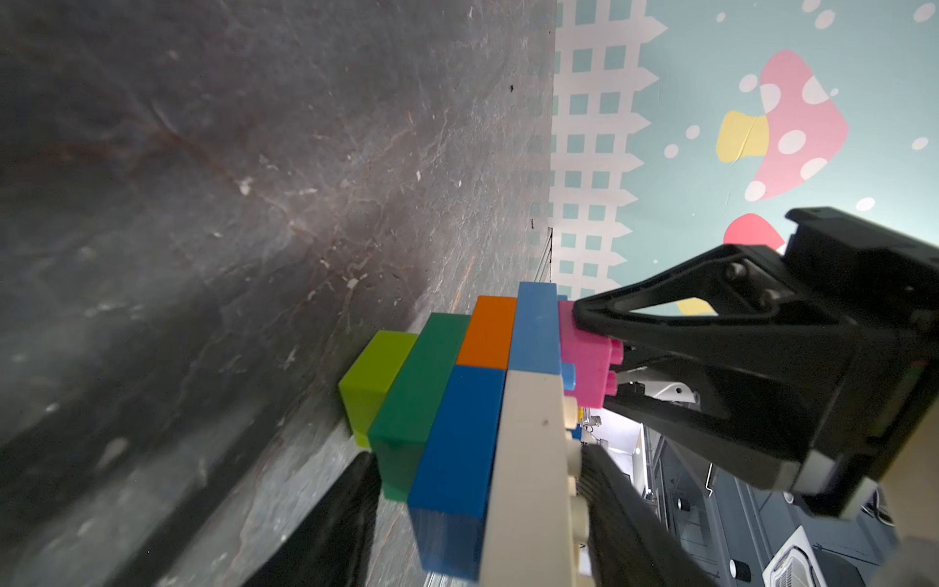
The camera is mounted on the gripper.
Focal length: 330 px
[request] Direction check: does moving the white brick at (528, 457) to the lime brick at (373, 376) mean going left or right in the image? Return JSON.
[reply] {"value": "left"}
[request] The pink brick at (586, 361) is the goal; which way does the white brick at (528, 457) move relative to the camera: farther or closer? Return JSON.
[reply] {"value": "farther"}
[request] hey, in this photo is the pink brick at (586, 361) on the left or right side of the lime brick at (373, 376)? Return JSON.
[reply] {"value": "right"}
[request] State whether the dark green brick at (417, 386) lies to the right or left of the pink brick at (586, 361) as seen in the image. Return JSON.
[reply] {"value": "left"}
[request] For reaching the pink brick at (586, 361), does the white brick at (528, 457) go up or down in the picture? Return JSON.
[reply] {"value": "up"}
